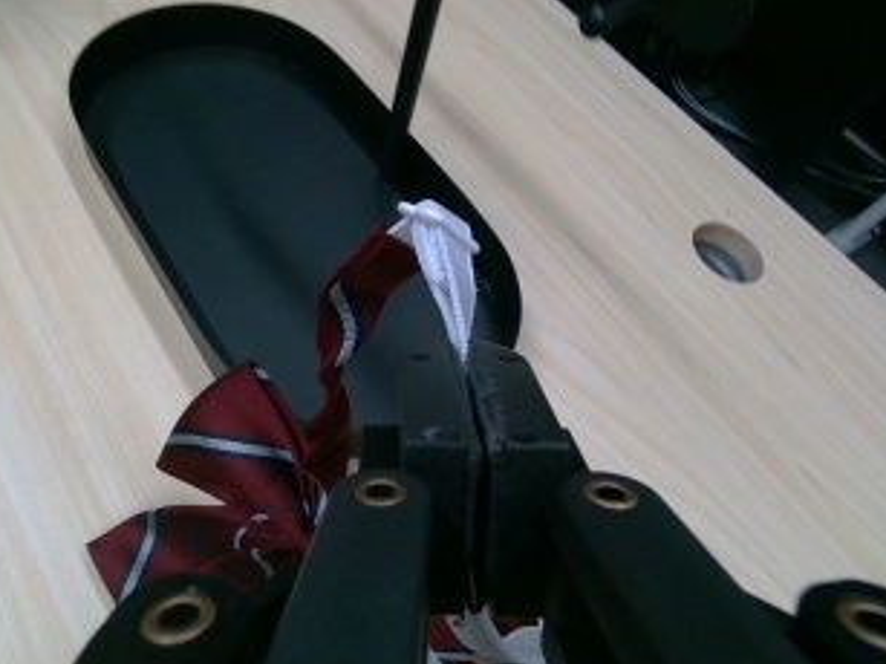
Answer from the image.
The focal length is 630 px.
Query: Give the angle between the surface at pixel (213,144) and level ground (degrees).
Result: 1
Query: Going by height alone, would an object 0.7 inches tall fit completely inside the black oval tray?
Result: Yes.
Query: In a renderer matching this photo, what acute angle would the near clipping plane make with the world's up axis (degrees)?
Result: 54
